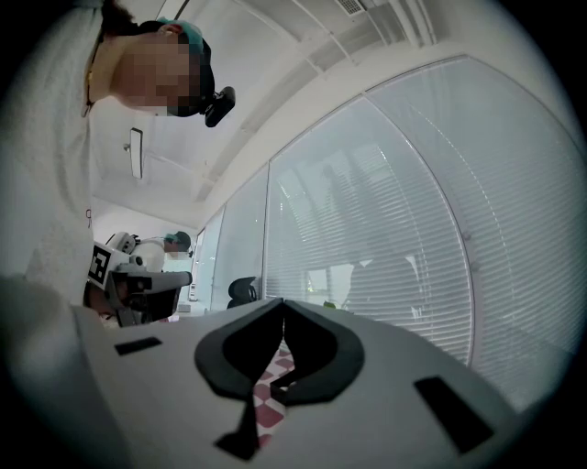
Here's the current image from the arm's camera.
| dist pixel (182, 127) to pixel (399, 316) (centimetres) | 333.5 |
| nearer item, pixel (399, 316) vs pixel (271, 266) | pixel (399, 316) |
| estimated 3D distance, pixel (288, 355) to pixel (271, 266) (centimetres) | 56.5 |
